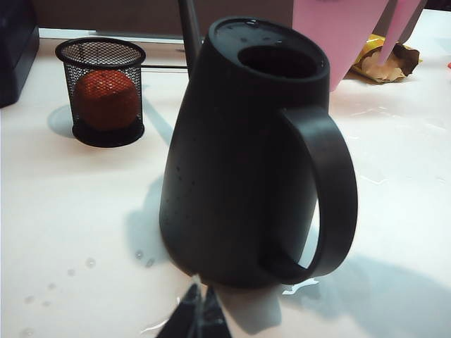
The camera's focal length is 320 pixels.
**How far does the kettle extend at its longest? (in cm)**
19.5 cm

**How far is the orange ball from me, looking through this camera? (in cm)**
33.8 cm

